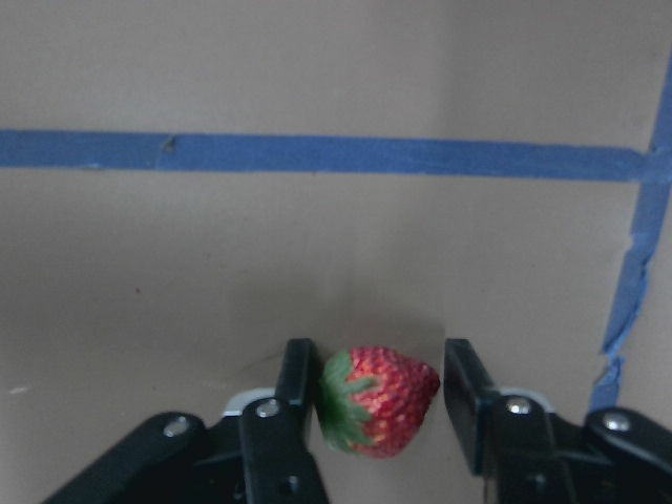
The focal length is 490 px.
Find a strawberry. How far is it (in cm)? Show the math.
Location: (376, 391)
Opposite edges: (319, 380), (420, 423)
Span in the image = √((420 - 319)² + (423 - 380)²) = 110 px
Physical span ≈ 2.9 cm
Depth = focal length · physical span / span in the image = 490 · 2.9 / 110 = 12.9 cm
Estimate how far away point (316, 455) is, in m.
0.164
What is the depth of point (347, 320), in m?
0.150
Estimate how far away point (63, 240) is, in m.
0.135
